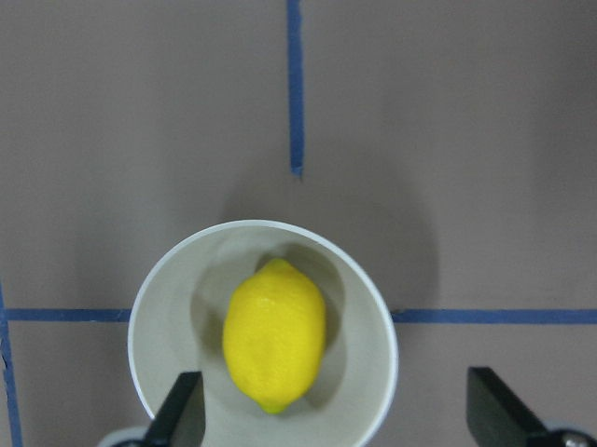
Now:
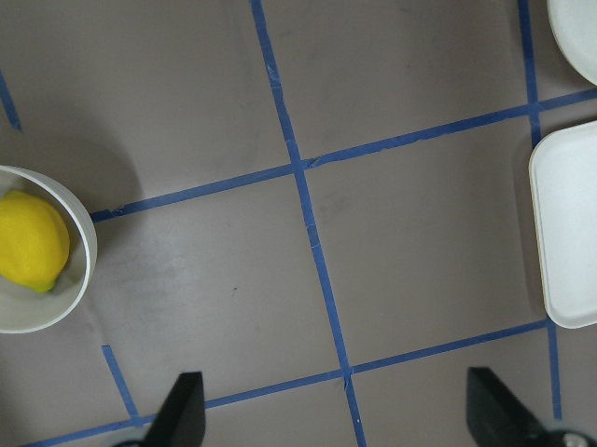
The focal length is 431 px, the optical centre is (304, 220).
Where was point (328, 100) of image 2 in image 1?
out of view
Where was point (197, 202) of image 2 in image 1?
[514, 331]
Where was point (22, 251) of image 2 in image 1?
[283, 357]
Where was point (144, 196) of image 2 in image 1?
[437, 303]
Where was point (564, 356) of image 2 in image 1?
out of view
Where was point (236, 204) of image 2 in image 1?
[572, 348]
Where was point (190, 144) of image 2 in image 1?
[533, 248]
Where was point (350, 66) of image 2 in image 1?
out of view
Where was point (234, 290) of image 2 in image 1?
out of view
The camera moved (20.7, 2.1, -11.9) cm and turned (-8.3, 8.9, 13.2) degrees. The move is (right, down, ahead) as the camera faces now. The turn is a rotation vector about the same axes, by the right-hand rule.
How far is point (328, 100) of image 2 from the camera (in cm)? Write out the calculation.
In image 1: out of view, so can't triangulate
Depth by eye ≈ 40.9 cm
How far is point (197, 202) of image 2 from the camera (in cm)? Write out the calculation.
In image 1: (514, 331)
Lens distortion: small
Without the rotation = (514, 331) rotated by (8.3, -8.9, -13.2) degrees = (445, 223)
Disparity in x = 445 - 197 = 248 px
Pixels from centre = 445 - 304 = 141 px
Depth = (focal length × move right - pixels from centre × move ahead) / disparity = (431 × 20.7 - 141 × (-11.9)) / 248 = (8921.7 - (-1677.9)) / 248 = 10599.6 / 248 = 42.7 cm
